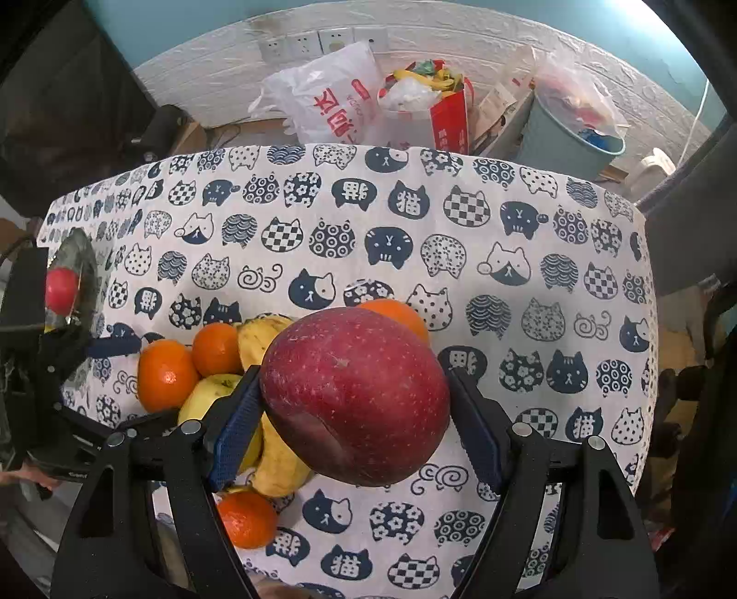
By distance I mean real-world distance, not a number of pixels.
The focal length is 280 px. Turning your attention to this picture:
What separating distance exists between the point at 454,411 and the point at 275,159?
26.6 cm

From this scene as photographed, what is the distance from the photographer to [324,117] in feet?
1.803

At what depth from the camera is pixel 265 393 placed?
0.097 m

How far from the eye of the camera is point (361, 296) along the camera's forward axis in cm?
22.8

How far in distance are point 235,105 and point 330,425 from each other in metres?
0.992

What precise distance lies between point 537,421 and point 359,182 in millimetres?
253

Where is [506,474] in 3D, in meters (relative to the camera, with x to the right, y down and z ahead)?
(0.041, 0.048, 0.058)

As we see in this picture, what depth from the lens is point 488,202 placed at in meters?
0.215

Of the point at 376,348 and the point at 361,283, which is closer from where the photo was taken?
the point at 376,348

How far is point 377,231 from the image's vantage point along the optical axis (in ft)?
0.767

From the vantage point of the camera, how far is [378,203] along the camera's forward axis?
0.771 ft

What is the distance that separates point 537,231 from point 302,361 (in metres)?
0.230

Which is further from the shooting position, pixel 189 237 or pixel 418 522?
pixel 189 237

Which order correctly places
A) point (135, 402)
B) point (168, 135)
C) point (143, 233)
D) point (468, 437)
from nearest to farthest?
1. point (468, 437)
2. point (135, 402)
3. point (143, 233)
4. point (168, 135)

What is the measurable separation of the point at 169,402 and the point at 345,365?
0.545ft

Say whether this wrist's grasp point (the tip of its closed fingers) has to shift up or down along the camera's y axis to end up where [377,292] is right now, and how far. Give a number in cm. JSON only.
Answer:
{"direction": "up", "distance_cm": 4.2}

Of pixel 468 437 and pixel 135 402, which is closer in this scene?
pixel 468 437

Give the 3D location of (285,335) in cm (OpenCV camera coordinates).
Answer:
(-2.6, 1.3, 10.0)

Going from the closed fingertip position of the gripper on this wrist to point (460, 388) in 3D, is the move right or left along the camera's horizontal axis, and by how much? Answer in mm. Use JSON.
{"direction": "right", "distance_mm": 37}

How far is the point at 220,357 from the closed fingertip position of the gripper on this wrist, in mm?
112

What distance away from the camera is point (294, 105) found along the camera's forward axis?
0.532m

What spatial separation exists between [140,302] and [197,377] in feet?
0.419

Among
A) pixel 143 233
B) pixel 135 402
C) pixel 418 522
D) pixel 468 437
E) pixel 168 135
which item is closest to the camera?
pixel 468 437

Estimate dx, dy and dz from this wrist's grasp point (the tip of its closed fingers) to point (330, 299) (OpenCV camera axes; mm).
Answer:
(-21, -36, 100)

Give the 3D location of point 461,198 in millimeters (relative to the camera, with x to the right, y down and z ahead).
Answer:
(89, -85, 218)

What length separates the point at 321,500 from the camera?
17.6 centimetres

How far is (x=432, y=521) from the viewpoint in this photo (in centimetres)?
16.3
